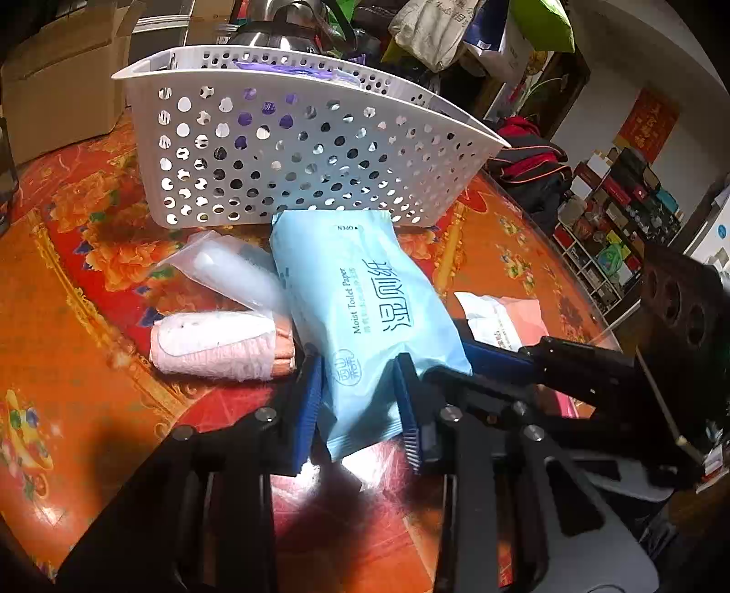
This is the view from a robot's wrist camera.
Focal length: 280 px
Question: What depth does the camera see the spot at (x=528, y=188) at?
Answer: Approximately 0.675 meters.

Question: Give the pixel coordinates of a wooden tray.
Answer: The camera can't see the wooden tray from here.

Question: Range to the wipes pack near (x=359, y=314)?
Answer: Approximately 0.131 meters.

